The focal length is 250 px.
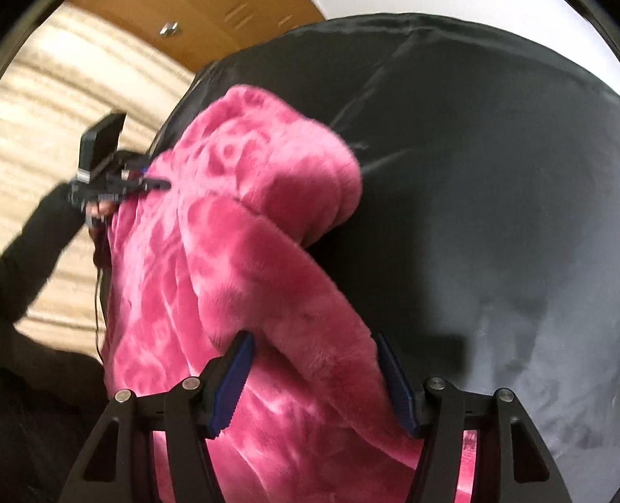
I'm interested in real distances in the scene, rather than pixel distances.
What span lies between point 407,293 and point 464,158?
8.0 centimetres

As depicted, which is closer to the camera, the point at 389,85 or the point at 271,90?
the point at 389,85

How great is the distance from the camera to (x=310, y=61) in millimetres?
212

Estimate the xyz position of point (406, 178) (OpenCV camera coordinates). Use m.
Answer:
(0.052, -0.041, 0.125)

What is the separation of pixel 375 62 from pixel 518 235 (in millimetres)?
179

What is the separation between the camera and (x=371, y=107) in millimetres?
152

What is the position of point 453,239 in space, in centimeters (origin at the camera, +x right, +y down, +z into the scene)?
(6.8, -0.6, 10.3)

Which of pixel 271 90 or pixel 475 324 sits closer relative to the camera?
pixel 475 324

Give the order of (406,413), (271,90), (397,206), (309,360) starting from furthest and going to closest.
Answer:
(271,90) > (397,206) > (309,360) > (406,413)

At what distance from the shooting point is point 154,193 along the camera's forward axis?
28.6 cm

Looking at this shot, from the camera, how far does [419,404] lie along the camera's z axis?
5.8 centimetres

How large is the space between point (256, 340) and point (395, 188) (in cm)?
10.4

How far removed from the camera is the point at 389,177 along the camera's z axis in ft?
0.428

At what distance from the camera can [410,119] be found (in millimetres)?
133

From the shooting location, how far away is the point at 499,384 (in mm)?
73

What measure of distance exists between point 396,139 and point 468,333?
0.380 feet

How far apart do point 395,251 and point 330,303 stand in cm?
4.7

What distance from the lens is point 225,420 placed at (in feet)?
0.208

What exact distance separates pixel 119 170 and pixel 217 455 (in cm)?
38.9

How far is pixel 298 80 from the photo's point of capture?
211 millimetres

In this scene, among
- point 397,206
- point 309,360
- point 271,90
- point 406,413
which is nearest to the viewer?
point 406,413

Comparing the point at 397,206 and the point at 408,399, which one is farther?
the point at 397,206

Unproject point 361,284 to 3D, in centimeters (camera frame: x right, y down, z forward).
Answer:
(2.6, 1.7, 12.3)
